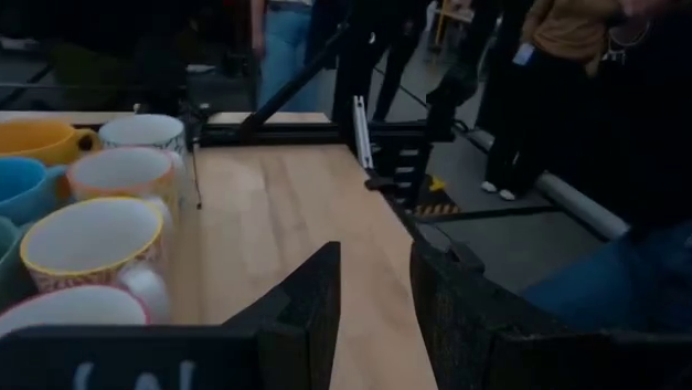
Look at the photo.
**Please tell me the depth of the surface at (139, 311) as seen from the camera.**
207 millimeters

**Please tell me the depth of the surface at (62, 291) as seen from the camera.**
209 millimeters

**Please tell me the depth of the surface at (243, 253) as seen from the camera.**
467 millimeters

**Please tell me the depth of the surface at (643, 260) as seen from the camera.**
688 millimeters

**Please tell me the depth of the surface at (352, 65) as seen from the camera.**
723 millimeters

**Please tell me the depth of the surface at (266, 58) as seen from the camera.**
2325 millimeters

